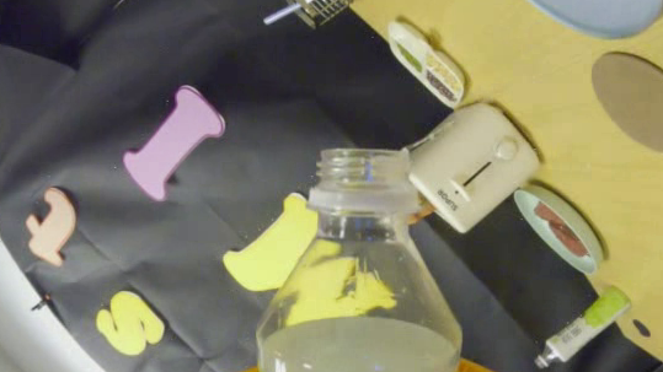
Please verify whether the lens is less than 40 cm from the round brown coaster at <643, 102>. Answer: yes
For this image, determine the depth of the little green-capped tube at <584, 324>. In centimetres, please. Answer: 54.7
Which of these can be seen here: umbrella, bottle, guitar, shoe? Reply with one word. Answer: Bottle
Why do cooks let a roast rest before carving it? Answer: Resting helps the meat hold on to its juices so that less runs out when it is cut.
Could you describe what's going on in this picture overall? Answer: A clear bottle stands in the foreground in front of a creased black sheet with colourful letter-like cutouts scattered on it. Off to the right, on and beside a pale yellow wood-like surface, are a toy-like cream toaster, small dishes and a tube.
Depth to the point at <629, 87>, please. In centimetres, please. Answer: 22.9
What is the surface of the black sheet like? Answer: It is creased and wrinkled, with fold lines running across it.
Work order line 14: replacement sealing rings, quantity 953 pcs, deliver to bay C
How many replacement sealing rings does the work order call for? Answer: It calls for 953 pieces.
